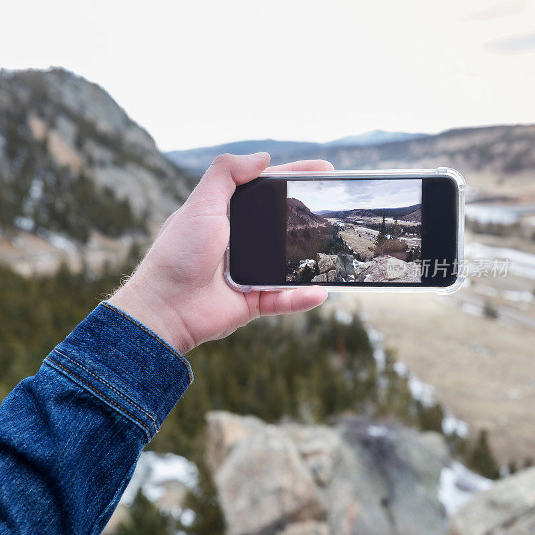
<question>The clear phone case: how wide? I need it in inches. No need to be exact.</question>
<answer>Approximately 3 inches.</answer>
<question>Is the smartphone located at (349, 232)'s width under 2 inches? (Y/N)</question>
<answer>N.</answer>
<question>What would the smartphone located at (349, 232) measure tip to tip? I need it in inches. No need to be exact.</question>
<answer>Approximately 6 inches.</answer>
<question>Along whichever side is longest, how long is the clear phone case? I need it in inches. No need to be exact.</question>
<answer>Approximately 6 inches.</answer>
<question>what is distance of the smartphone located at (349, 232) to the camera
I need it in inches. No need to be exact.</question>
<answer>Approximately 17 inches.</answer>
